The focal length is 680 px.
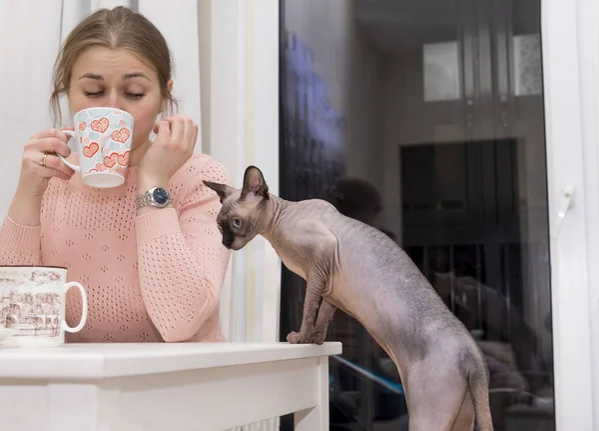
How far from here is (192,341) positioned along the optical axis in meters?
0.99

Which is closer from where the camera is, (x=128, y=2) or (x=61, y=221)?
(x=61, y=221)

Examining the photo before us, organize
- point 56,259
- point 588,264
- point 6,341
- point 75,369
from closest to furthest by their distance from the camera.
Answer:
point 75,369, point 6,341, point 56,259, point 588,264

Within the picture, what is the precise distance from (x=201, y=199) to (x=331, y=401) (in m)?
0.69

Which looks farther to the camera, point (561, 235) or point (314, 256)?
point (561, 235)

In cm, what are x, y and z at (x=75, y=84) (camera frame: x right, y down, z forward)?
(-33, -19, 101)

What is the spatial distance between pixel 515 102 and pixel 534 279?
0.38 m

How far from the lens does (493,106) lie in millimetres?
1470

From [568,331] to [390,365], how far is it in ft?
1.24

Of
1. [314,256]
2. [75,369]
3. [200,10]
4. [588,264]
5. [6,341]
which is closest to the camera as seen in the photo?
[75,369]

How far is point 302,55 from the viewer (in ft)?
5.28

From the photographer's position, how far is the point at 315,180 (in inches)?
61.6

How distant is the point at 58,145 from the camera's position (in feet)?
3.01

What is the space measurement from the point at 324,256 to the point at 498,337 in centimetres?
77

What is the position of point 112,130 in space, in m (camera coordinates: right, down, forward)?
(-0.22, -0.10, 0.81)

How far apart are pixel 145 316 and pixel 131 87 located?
1.10 ft

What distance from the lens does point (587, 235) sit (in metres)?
1.32

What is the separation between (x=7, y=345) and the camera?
0.65 metres

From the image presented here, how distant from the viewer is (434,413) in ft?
2.31

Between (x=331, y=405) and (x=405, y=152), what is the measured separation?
0.58m

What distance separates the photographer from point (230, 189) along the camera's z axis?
0.84 meters

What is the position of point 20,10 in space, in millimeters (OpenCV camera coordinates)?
(-565, -414, 1385)

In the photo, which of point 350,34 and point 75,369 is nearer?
point 75,369
